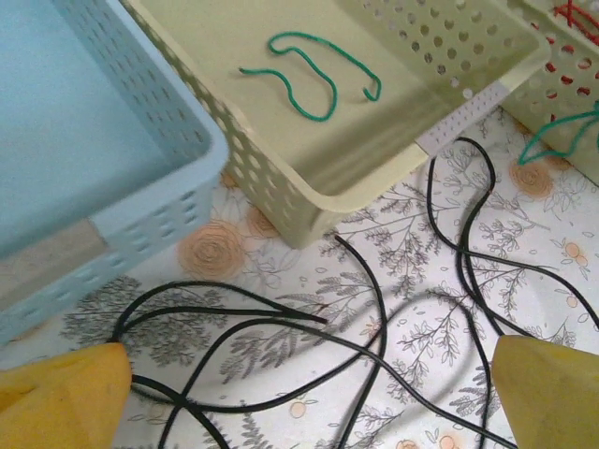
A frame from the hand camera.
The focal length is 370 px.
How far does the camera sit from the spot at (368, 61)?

31.4 centimeters

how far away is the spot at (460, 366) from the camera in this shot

22.3 centimeters

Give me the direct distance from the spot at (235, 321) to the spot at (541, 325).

20.4 centimeters

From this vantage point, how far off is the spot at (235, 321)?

21.0 centimeters

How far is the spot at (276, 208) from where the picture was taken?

20.9 centimeters

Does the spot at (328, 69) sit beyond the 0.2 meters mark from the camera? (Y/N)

Y

